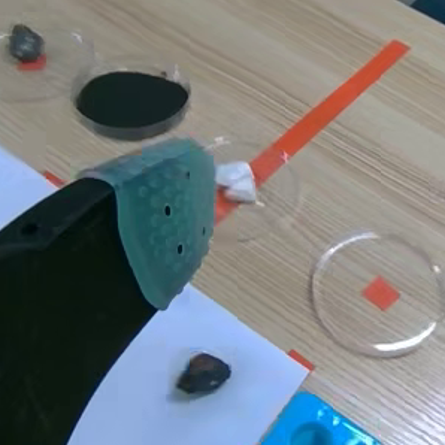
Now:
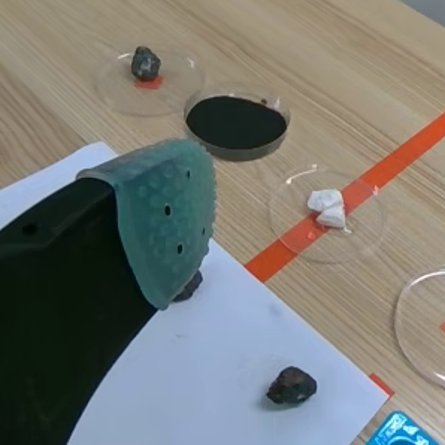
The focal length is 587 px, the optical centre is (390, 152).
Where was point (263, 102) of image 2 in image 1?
[163, 74]
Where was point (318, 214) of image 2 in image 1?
[227, 189]
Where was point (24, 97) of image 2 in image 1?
out of view
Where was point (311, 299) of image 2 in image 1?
[222, 279]
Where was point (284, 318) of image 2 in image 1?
[194, 303]
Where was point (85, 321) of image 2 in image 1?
on the gripper
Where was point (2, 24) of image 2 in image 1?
out of view
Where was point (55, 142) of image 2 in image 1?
out of view
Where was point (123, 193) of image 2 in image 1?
on the gripper
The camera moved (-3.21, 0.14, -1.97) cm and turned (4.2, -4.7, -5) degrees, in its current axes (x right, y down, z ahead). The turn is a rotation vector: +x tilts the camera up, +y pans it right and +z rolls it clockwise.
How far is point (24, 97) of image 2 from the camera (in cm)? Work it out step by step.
In image 1: out of view, so can't triangulate
Depth ≈ 48.1 cm
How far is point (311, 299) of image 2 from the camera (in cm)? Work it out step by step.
In image 1: (222, 279)
Lens distortion: small
Without the rotation = (222, 279) rotated by (-4.2, 4.7, 5) degrees = (258, 309)
Shift in x = 258 - 311 = -53 px
Pixels from centre = 258 - 390 = -132 px
Depth = (focal length · move right - pixels from centre · move ahead) / shift = (587 · (-3.21) - (-132) · (-1.97)) / (-53) = (-1884.27 - 260.04) / (-53) = -2144.31 / (-53) = 40.5 cm
